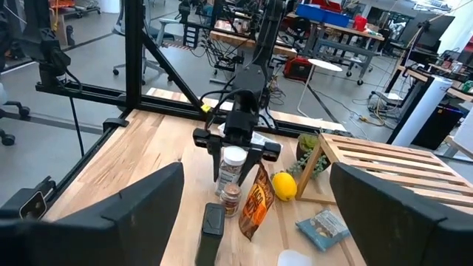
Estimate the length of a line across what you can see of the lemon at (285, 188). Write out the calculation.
Physical size ≈ 6.0 cm
Endpoints: (280, 173), (290, 200)
Size in the image = √((290 − 280)² + (200 − 173)²) = 29 px
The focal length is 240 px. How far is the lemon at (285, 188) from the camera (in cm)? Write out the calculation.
Distance = focal length × physical size / size in the image = 240 × 6.0 / 29 = 49.7 cm
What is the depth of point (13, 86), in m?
2.137
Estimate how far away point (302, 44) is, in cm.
437.4
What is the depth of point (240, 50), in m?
2.325
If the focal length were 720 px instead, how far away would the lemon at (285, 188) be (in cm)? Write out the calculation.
Distance = focal length × physical size / size in the image = 720 × 6.0 / 29 = 149.0 cm
